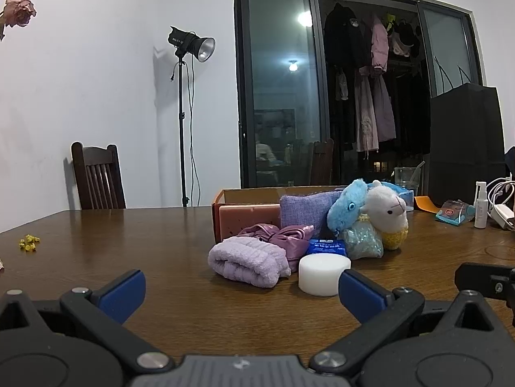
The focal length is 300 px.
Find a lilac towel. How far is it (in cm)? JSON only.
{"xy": [249, 260], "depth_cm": 33.6}
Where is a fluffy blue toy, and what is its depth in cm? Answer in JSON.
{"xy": [344, 213], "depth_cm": 40.3}
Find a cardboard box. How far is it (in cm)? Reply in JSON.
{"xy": [249, 207], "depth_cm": 46.5}
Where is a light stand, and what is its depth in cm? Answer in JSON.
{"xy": [186, 42], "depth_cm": 175.5}
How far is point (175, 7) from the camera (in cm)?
194.6
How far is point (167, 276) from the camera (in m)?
0.378
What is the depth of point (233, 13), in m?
1.973
